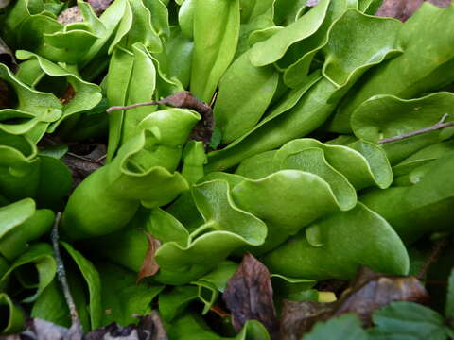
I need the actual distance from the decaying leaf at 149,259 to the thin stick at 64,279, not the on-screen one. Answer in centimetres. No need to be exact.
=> ~5 centimetres.
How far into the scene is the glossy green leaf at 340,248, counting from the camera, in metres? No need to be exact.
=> ~0.36 metres.
